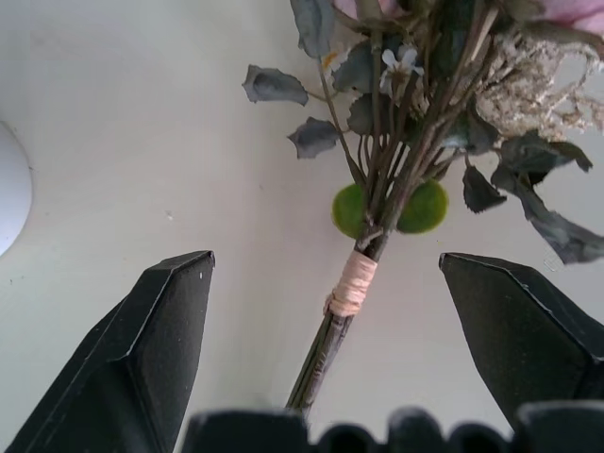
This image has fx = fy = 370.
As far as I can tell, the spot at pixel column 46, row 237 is 17.2 cm from the camera.
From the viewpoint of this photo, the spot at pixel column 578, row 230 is 13.9 cm away.
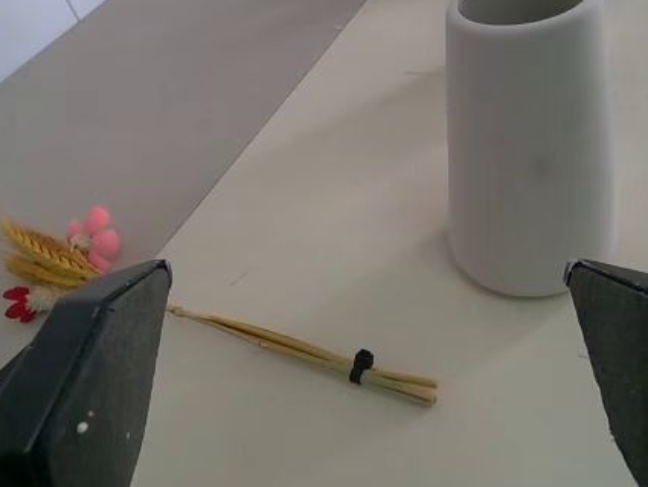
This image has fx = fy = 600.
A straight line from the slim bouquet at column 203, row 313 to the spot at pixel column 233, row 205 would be 9.3 cm long.
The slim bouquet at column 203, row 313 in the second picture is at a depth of 34.9 cm.
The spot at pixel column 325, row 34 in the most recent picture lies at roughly 55.0 cm from the camera.
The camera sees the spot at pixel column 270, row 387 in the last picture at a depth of 30.2 cm.
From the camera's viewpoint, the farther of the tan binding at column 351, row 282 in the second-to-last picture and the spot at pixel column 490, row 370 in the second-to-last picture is the tan binding at column 351, row 282 in the second-to-last picture.
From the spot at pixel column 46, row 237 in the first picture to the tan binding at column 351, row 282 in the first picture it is 14.1 cm.
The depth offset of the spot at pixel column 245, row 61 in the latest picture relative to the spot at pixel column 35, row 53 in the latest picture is -15.4 cm.
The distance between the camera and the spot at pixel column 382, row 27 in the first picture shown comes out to 13.2 cm.
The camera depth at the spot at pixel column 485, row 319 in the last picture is 29.6 cm.
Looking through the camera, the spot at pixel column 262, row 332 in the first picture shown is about 17.3 cm away.
